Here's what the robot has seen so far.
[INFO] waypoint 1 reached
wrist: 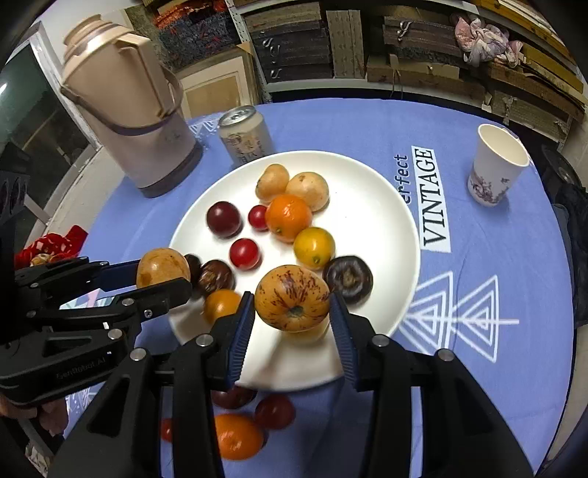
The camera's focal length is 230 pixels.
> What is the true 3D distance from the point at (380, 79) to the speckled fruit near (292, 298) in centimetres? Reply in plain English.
Straight line: 118.5 centimetres.
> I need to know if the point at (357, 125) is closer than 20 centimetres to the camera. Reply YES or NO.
NO
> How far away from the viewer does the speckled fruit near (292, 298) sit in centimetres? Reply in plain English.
Roughly 10.6 centimetres from the viewpoint.
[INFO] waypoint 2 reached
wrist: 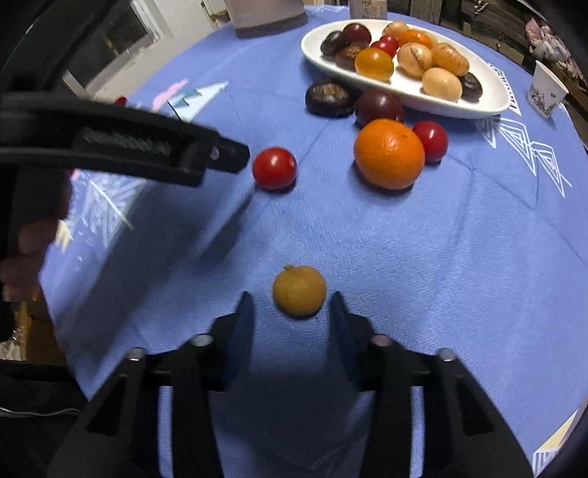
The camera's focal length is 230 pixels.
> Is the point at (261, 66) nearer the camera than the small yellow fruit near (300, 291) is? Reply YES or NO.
NO
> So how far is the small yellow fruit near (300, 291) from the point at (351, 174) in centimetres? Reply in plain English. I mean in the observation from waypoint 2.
9.2 centimetres or so.
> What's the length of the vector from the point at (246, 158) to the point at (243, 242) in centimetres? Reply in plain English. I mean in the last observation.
approx 5.7 centimetres
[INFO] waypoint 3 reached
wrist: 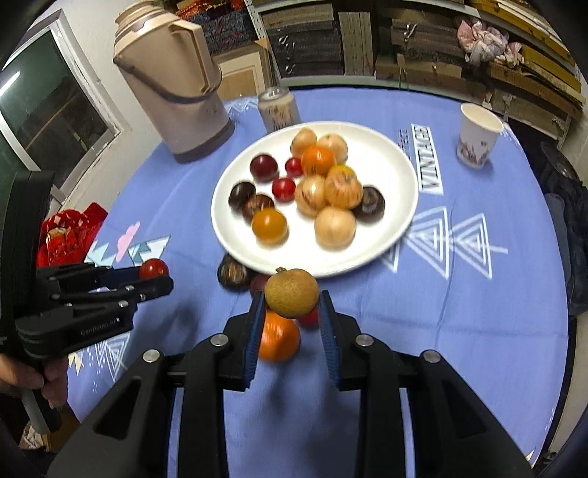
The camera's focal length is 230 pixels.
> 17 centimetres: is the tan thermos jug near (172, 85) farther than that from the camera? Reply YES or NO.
YES
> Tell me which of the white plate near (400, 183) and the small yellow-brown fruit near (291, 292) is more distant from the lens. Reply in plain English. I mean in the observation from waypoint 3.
The white plate is the farther one.
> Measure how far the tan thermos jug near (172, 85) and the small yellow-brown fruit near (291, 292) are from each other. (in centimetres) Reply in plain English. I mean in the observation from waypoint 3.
They're about 39.9 centimetres apart.
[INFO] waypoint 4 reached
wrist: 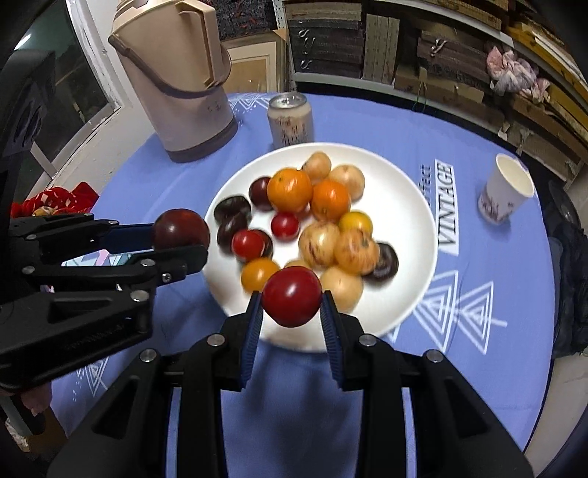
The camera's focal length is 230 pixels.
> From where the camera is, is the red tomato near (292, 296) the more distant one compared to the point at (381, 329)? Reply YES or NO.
NO
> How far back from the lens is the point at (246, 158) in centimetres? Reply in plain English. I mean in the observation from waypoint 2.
Around 12.3 centimetres.
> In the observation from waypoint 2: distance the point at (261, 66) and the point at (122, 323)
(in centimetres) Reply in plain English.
Just about 34.1 centimetres.
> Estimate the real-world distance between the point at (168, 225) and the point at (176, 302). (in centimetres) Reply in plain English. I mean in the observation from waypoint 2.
Roughly 6.6 centimetres in a straight line.
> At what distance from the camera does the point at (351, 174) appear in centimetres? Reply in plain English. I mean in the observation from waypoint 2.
About 15.3 centimetres.
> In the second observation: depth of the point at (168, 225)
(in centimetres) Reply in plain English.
17.2 centimetres or so.
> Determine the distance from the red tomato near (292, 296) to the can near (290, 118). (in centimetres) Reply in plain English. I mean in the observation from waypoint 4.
Somewhere around 25.3 centimetres.
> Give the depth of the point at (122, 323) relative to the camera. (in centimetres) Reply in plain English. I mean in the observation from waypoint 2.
Approximately 15.0 centimetres.
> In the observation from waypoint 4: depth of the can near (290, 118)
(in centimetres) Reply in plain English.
The depth is 27.2 centimetres.
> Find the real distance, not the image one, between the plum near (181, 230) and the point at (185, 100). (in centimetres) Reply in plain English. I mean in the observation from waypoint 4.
Close to 28.0 centimetres.
